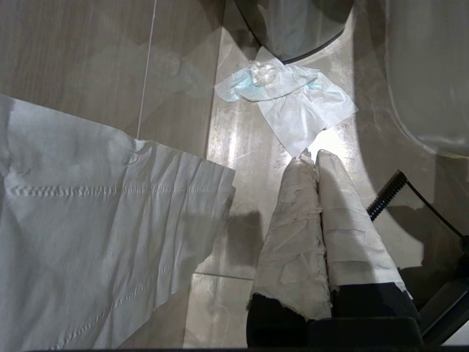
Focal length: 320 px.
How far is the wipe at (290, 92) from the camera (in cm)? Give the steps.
Physical size: about 13.5 cm
Edges: (267, 121), (310, 68)
Apparent size = sqrt((310 - 267)^2 + (121 - 68)^2) = 68 px
Depth = focal length * physical size / apparent size = 320 * 13.5 / 68 = 63.5 cm
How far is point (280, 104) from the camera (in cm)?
62.9
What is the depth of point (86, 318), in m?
0.124
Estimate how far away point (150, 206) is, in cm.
16.4
